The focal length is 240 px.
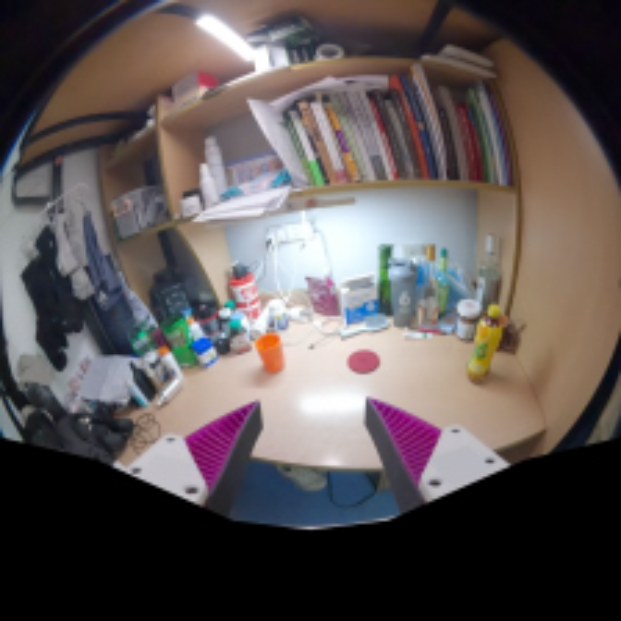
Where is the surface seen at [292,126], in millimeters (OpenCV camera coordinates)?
(-51, -474, 493)

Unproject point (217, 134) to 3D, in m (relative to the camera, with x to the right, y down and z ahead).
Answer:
(-0.382, -0.706, 0.728)

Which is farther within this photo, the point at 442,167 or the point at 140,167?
the point at 140,167

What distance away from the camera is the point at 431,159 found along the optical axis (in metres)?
0.446

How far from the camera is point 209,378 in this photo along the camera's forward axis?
69.5cm

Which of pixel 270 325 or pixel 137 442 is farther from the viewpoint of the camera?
pixel 270 325

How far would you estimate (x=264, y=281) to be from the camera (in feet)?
3.550

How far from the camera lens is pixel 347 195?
86.4 cm

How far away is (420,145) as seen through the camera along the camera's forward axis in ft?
1.430

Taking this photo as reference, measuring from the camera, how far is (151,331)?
75.1 centimetres

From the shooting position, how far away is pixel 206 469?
7.3 cm

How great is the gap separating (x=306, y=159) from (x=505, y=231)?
61.6 centimetres

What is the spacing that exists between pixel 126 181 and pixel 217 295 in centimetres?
66.9

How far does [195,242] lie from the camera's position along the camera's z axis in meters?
0.717

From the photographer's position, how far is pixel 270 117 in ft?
1.538

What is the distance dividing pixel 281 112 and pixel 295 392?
2.458ft

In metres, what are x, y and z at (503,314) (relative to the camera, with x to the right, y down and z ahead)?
(0.615, 0.018, 0.595)

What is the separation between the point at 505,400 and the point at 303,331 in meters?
0.688

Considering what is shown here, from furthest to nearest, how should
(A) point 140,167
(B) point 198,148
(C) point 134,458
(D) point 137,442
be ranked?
(A) point 140,167, (B) point 198,148, (D) point 137,442, (C) point 134,458

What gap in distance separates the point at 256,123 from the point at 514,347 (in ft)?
3.908

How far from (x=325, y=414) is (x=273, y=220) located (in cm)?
75.8

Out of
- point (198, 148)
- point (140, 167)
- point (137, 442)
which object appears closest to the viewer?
point (137, 442)

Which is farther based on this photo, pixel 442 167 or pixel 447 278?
pixel 447 278
